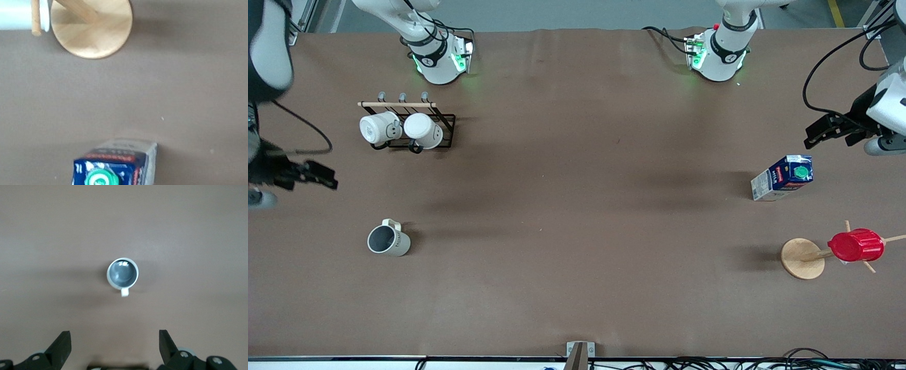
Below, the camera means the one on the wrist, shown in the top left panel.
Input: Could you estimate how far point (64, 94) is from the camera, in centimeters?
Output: 57.8 cm.
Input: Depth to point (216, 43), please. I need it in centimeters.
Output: 53.2 cm.
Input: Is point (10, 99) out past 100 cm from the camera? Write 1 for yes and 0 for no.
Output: 0
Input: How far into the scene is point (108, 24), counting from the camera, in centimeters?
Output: 55.4 cm.
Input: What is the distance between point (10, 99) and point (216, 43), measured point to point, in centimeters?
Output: 34.8 cm.
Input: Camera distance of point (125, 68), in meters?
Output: 0.559 m.
